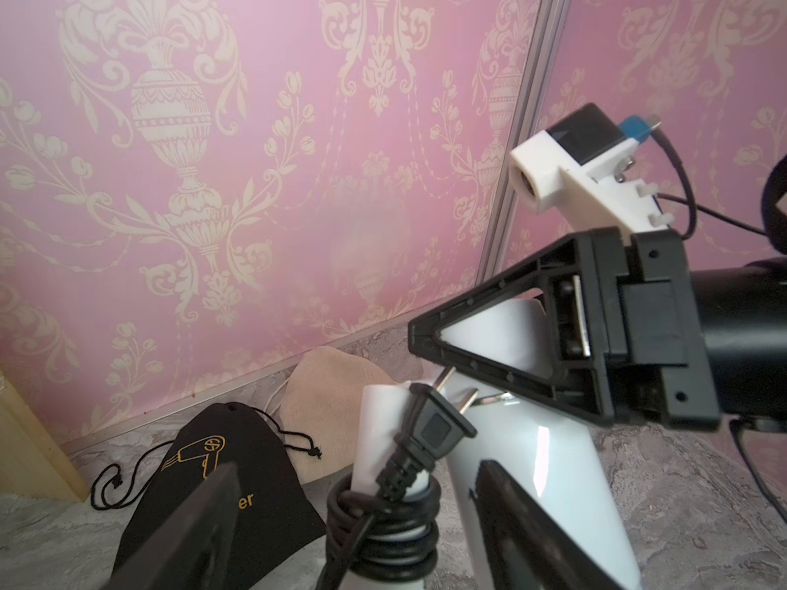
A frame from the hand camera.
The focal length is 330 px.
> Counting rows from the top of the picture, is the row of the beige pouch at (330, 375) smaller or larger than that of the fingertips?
smaller
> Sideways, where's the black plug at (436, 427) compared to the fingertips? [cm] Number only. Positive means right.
+3.0
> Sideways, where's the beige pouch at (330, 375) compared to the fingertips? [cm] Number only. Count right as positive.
-4.1
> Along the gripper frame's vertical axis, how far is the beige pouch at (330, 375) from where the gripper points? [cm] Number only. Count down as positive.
+24.4
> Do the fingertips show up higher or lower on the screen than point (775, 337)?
lower
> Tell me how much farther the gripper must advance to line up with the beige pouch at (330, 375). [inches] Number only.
12.9
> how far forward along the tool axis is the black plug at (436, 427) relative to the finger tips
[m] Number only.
0.029
